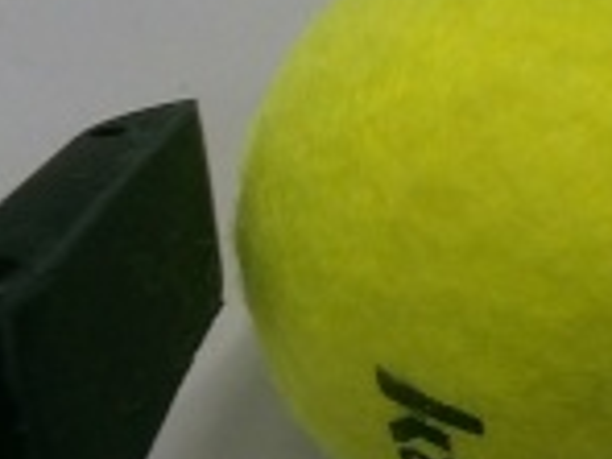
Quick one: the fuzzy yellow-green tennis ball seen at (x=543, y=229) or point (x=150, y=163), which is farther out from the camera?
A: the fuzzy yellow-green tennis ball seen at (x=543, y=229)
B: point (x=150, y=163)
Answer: B: point (x=150, y=163)
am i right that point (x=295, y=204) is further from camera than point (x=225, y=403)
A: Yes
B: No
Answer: B: No
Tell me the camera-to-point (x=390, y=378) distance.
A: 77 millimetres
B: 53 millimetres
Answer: A: 77 millimetres
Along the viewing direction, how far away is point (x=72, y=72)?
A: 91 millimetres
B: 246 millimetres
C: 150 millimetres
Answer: C: 150 millimetres
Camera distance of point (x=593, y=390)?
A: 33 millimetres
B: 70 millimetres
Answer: B: 70 millimetres
